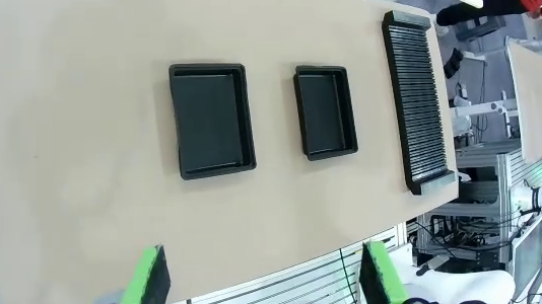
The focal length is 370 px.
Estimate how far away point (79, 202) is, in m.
0.512
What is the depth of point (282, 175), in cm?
70.7
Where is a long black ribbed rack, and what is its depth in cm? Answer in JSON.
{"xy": [427, 172], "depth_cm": 92.0}
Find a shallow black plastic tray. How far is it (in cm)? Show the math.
Pixel: (208, 91)
Edge pixels: (205, 64), (218, 174)
Size in the image = √((218 − 205)² + (174 − 64)²) = 111 px
True size ≈ 18.8 cm
Distance = focal length × true size ÷ size in the image = 370 × 18.8 ÷ 111 = 62.7 cm
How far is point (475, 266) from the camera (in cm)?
190.4
